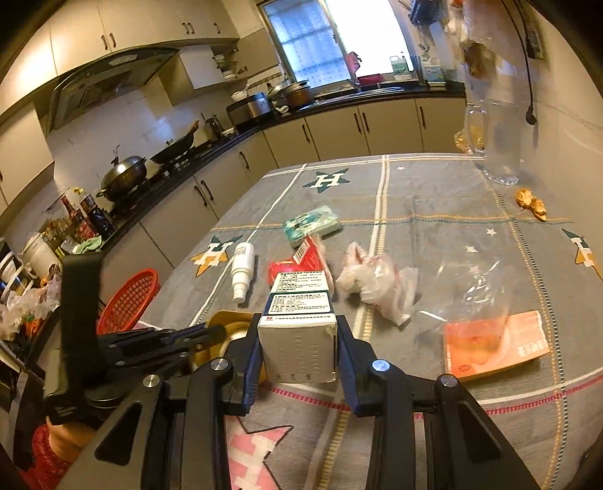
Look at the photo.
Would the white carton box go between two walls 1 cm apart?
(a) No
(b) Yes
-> (a)
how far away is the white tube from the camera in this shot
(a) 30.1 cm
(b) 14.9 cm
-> (a)
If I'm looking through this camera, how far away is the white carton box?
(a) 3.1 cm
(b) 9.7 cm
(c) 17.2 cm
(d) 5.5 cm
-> (b)
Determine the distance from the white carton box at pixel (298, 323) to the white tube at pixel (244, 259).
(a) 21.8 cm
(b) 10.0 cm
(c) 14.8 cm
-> (a)
